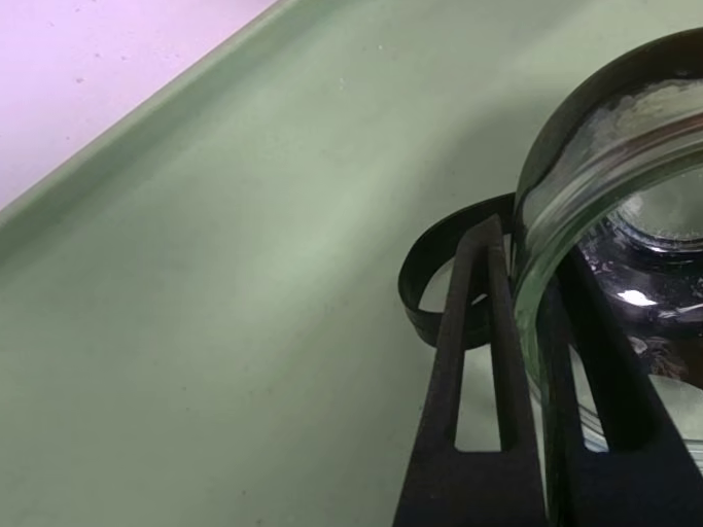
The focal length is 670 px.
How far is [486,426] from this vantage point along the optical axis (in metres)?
0.155

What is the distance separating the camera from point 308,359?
0.535 feet

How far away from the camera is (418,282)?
0.515 ft

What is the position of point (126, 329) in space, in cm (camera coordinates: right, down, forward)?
(-5.3, 1.6, 17.1)

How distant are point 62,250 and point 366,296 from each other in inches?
2.98

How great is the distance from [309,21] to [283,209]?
47mm

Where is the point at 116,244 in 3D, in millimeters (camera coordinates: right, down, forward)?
(-56, -5, 173)

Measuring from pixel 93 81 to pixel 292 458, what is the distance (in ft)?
0.347

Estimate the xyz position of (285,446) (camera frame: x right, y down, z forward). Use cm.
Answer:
(-1.5, 4.3, 16.2)

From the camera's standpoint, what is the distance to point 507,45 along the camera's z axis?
162mm

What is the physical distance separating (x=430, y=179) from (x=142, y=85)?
0.249 ft

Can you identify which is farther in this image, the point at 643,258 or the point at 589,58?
the point at 589,58

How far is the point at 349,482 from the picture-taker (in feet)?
0.523

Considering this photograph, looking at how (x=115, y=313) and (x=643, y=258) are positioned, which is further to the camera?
(x=115, y=313)

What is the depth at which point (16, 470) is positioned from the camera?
173mm

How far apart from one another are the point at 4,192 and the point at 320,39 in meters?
0.087

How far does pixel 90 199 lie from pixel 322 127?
0.195ft

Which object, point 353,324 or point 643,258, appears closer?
point 643,258

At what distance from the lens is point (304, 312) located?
0.164m

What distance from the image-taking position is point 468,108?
0.162 meters

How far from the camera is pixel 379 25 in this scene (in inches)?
6.57
